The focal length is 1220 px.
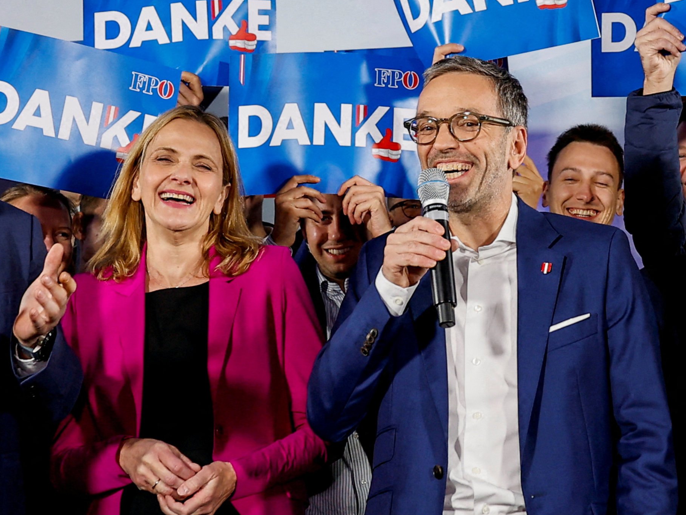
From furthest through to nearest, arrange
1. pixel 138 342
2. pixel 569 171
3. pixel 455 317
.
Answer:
pixel 569 171, pixel 138 342, pixel 455 317

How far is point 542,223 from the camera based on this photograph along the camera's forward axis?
7.54 ft

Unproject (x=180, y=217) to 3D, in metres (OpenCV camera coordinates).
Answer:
(-0.34, -0.08, 2.63)

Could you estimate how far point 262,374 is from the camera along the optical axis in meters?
2.50

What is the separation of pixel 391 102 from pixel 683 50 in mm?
1051

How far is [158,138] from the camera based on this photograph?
8.88ft

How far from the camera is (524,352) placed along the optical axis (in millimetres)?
2163

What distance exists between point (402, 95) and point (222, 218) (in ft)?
4.41

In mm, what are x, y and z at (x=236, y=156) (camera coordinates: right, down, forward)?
(-273, -259, 3209)

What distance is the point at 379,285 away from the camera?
2.11 meters

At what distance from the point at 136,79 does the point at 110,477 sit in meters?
1.80

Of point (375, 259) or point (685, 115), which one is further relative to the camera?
point (685, 115)

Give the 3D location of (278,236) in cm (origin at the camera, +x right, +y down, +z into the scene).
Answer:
(-19, -6, 375)

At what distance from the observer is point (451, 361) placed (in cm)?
225

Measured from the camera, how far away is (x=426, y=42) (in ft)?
12.3

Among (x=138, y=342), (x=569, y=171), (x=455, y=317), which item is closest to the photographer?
(x=455, y=317)

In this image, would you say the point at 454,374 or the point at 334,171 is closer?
the point at 454,374

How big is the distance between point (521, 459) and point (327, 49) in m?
3.01

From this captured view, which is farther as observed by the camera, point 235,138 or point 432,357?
point 235,138

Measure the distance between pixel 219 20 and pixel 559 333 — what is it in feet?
7.57

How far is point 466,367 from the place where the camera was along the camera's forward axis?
2230mm

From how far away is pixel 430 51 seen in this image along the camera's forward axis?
12.4ft

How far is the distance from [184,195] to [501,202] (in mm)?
710
